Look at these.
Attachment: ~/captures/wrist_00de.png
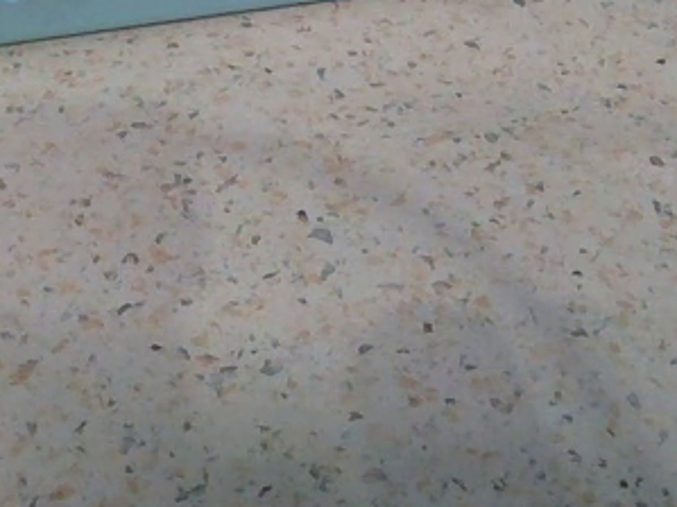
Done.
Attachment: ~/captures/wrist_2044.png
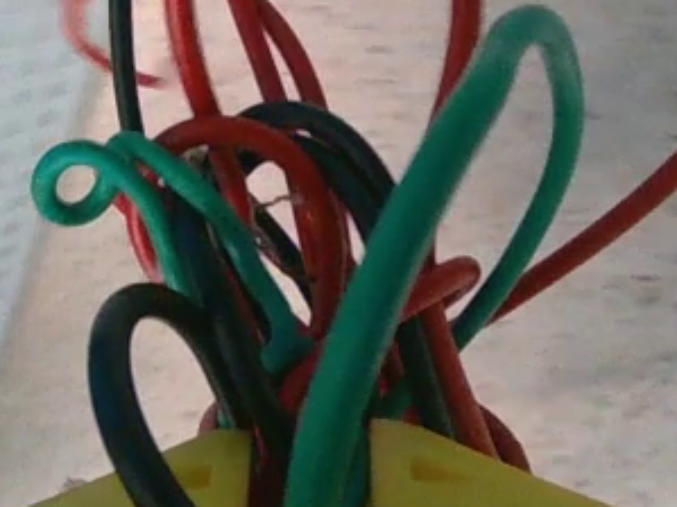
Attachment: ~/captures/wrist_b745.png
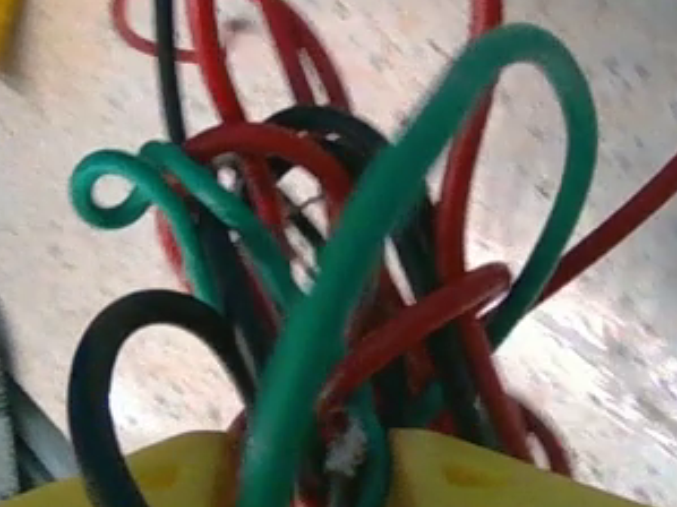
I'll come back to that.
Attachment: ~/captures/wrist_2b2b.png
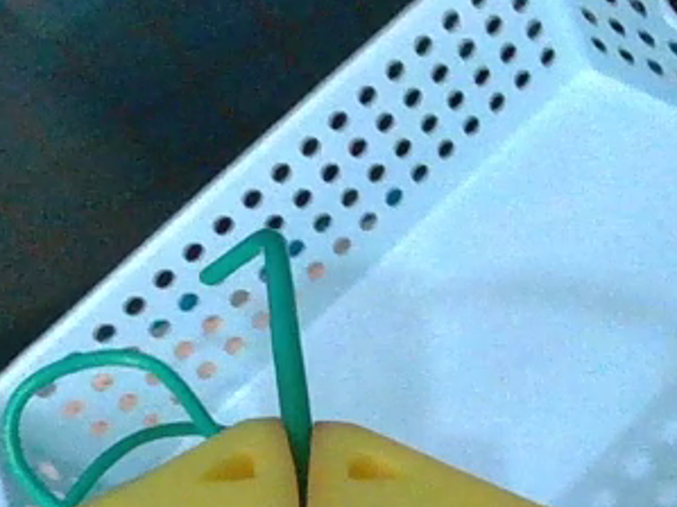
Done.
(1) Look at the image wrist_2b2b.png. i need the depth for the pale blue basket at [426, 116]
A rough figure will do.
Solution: about 36 cm
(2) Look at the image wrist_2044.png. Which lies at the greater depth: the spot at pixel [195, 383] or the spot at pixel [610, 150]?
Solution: the spot at pixel [195, 383]
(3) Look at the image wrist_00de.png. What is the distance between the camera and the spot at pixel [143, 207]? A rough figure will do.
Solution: about 20 cm
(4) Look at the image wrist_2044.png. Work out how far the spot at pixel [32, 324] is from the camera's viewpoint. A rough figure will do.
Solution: about 32 cm
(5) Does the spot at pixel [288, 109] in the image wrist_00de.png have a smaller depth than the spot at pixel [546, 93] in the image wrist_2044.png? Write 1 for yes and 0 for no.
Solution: 0
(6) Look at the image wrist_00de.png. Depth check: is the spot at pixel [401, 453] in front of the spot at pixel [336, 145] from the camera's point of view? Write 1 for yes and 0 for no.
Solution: 1
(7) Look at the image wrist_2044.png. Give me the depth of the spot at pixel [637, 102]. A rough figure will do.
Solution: about 16 cm
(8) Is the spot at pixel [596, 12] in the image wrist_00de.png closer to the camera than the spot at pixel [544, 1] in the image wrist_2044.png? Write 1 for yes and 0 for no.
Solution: 0
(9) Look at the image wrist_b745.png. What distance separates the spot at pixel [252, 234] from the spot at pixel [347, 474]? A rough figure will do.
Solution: about 3 cm
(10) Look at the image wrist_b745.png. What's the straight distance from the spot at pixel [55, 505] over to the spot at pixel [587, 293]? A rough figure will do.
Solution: about 13 cm
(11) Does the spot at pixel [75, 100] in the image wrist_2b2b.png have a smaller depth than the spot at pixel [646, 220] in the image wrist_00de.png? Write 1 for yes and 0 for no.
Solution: 0
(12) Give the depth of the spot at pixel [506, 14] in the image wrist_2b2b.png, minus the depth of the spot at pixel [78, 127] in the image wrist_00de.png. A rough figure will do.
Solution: 14 cm
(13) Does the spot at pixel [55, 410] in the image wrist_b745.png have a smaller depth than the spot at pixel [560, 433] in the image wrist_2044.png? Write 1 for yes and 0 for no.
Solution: 0
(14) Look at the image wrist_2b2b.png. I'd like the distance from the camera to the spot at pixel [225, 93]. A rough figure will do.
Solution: about 38 cm
